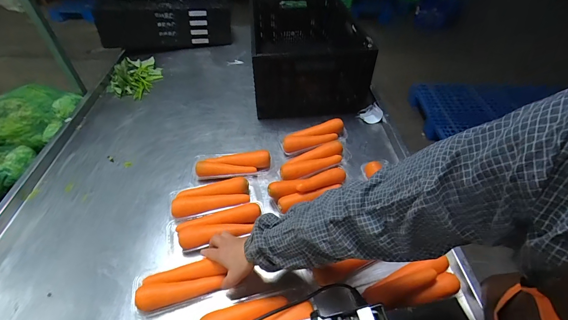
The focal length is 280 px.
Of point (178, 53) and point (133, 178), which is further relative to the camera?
point (178, 53)

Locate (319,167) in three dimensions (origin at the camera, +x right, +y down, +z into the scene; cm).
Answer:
(10.4, 2.1, 81.6)

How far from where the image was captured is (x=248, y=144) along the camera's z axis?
2.997 ft

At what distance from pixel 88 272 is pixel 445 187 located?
71.8 cm

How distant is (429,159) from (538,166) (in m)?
0.123

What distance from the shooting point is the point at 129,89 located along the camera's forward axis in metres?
1.112

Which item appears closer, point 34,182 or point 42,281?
point 42,281

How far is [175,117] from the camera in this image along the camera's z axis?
1.006 metres

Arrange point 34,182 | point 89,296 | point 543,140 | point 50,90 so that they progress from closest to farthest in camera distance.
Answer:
point 543,140, point 89,296, point 34,182, point 50,90

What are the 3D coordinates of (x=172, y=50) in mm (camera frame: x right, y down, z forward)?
(-544, -533, 1351)

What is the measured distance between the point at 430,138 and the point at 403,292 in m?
1.776

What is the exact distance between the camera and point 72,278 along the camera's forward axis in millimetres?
607

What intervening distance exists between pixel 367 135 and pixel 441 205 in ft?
2.243

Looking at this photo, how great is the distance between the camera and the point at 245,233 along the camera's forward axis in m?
0.659

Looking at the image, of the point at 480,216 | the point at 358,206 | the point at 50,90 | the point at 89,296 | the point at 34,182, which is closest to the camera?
the point at 480,216

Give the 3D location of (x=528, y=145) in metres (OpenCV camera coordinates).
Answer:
(0.190, -0.011, 0.216)

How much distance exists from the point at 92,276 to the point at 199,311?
26.2 centimetres

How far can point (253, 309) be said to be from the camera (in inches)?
21.27

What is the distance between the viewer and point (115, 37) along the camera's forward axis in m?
1.280

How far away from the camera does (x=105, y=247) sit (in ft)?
2.143

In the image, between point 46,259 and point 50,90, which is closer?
point 46,259

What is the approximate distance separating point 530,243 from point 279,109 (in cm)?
84.8

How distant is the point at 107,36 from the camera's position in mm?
1274
